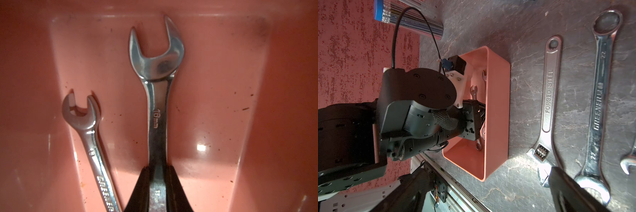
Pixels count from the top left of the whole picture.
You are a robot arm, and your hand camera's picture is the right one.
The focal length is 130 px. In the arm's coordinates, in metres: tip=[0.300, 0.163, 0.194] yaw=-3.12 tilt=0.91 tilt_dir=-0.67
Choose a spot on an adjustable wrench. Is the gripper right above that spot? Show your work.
Adjustable wrench: at (549, 100)
Going straight down, the gripper lands at: (562, 138)
Error right in the picture ≈ -0.016 m
Error up in the picture ≈ 0.063 m
Picture right, in the arm's axes = (cos(yaw), sin(yaw)) = (cos(-3.12), sin(-3.12)) = (-1.000, -0.022)
Picture up, in the arm's axes = (-sin(yaw), cos(yaw)) = (0.022, -1.000)
Move = error right · picture right + error up · picture up = -0.016 · (-1.000, -0.022) + 0.063 · (0.022, -1.000) = (0.017, -0.063) m
Goal = tip + move = (0.300, 0.163) + (0.017, -0.063) = (0.317, 0.100) m
Length of the move = √(0.017² + (-0.063)²) = 0.065 m
Lined up (within 0.02 m)? 0.065 ≥ 0.02, so no
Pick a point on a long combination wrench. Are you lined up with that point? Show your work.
Long combination wrench: at (600, 100)
Going straight down, the gripper lands at: (562, 138)
Error right in the picture ≈ 0.053 m
Error up in the picture ≈ 0.061 m
Picture right, in the arm's axes = (cos(yaw), sin(yaw)) = (cos(-3.12), sin(-3.12)) = (-1.000, -0.022)
Picture up, in the arm's axes = (-sin(yaw), cos(yaw)) = (0.022, -1.000)
Move = error right · picture right + error up · picture up = 0.053 · (-1.000, -0.022) + 0.061 · (0.022, -1.000) = (-0.052, -0.062) m
Goal = tip + move = (0.300, 0.163) + (-0.052, -0.062) = (0.248, 0.101) m
Length of the move = √((-0.052)² + (-0.062)²) = 0.081 m
Lined up (within 0.02 m)? 0.081 ≥ 0.02, so no
